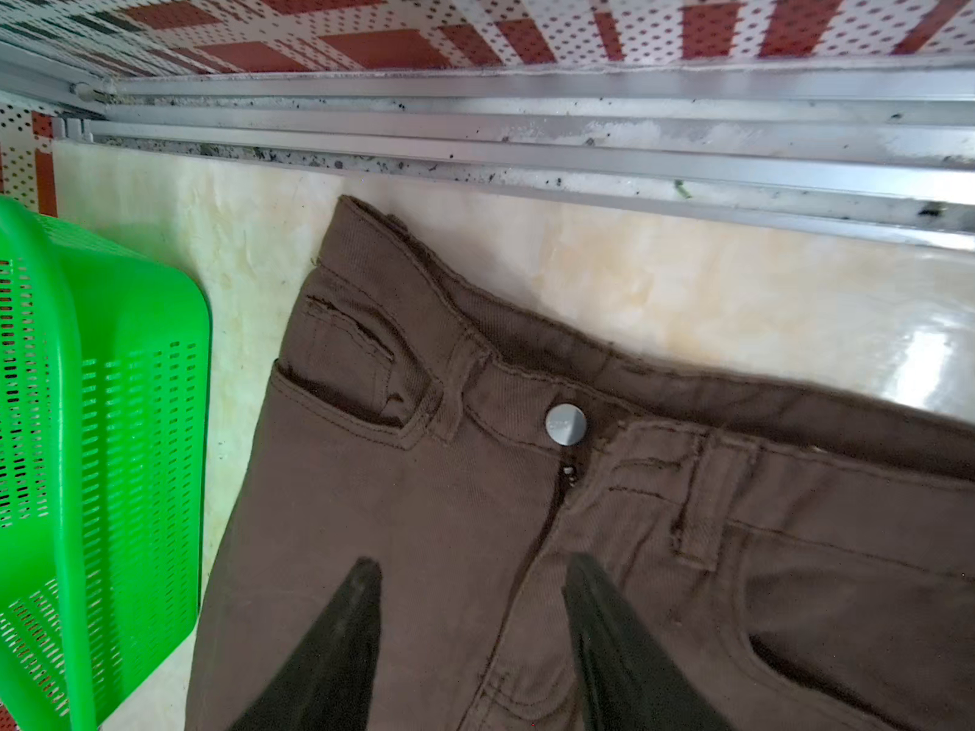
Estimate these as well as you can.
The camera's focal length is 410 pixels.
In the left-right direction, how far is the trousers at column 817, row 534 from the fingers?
12.8 cm to the right.
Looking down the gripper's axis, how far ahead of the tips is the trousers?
4.6 cm.
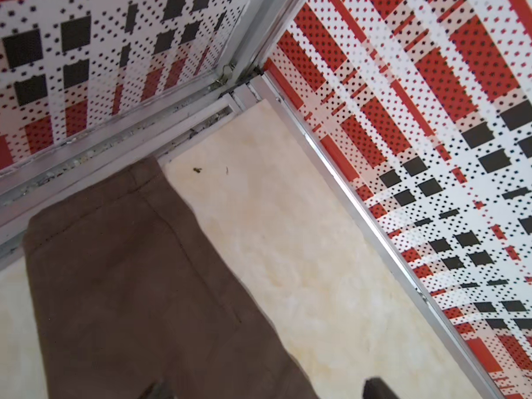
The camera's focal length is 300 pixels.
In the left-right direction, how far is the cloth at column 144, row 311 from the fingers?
8.7 cm to the left.
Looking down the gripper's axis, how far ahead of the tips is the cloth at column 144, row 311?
10.5 cm.
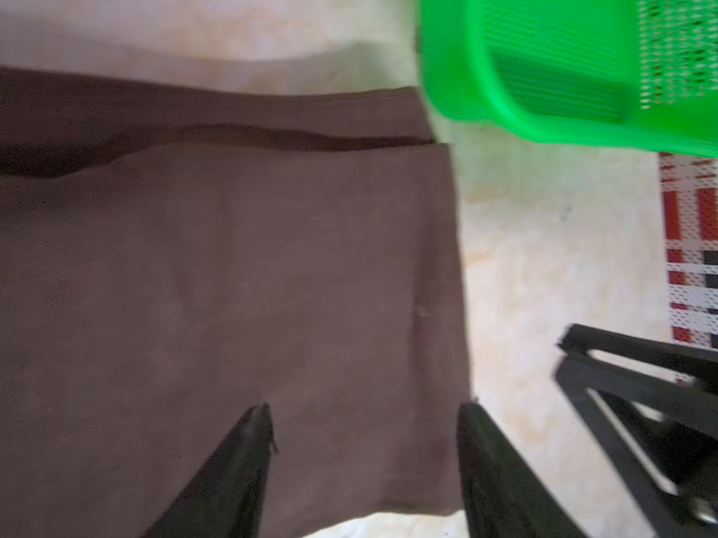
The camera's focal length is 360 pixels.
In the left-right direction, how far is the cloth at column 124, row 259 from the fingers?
12.2 cm to the left.
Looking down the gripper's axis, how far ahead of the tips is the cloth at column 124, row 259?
9.6 cm.
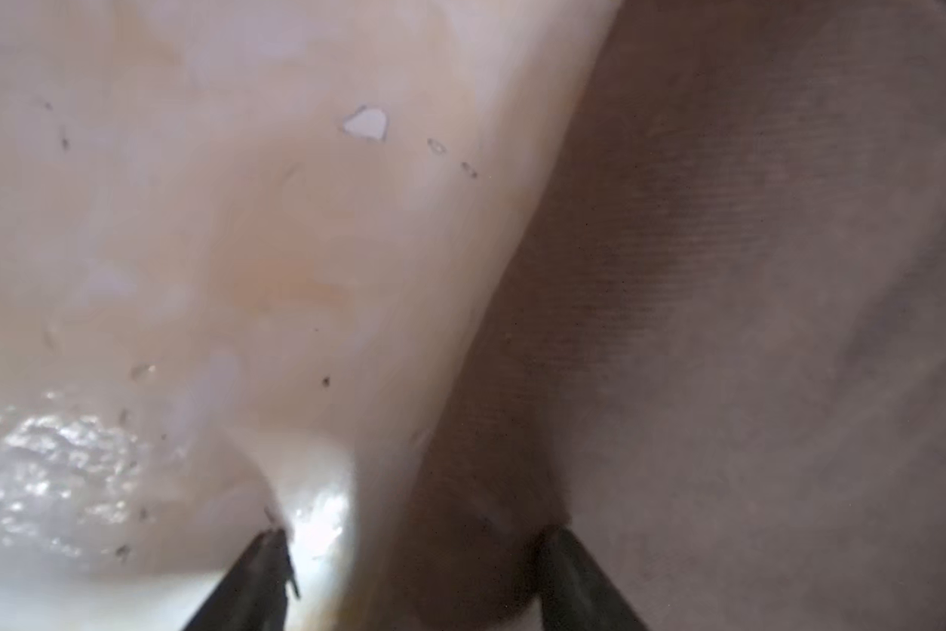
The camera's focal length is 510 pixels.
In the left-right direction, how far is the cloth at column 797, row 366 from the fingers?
7.0 cm to the right.
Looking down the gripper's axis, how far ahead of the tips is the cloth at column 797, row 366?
1.3 cm.
